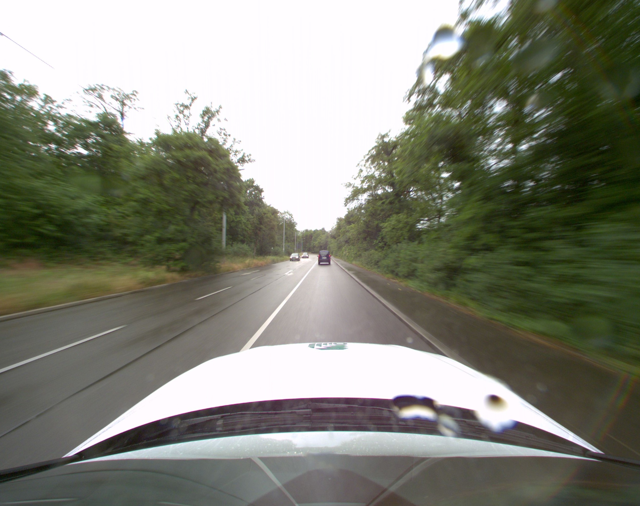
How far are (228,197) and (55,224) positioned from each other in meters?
9.65

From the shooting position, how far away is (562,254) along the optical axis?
4507 millimetres

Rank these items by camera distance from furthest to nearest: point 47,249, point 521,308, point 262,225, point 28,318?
point 262,225, point 47,249, point 28,318, point 521,308

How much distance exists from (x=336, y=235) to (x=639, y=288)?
64668 millimetres

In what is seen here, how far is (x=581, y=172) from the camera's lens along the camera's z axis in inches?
207

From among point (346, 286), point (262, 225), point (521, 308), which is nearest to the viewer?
point (521, 308)

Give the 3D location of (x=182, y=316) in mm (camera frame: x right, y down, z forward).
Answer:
(-3446, 1564, 5830)

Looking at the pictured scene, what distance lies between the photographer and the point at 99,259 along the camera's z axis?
15.7m

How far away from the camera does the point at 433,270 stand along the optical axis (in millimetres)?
9236

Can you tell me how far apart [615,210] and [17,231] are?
2194 centimetres

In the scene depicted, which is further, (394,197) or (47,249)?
(394,197)

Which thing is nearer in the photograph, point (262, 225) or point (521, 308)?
point (521, 308)

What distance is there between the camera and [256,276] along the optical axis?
1608cm

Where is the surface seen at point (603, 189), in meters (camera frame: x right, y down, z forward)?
(5.41, -1.20, 4.65)

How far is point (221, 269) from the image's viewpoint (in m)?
17.7

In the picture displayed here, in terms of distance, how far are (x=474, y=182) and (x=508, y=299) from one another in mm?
4291

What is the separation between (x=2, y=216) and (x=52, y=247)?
2.67m

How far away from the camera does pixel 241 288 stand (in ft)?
34.2

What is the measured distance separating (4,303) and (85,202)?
1129 centimetres

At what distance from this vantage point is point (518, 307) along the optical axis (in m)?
4.98

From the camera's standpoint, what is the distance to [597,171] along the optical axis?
4.99 m

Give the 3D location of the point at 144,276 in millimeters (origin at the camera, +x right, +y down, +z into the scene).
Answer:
(-7673, 1049, 10210)

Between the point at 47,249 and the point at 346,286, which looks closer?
the point at 346,286
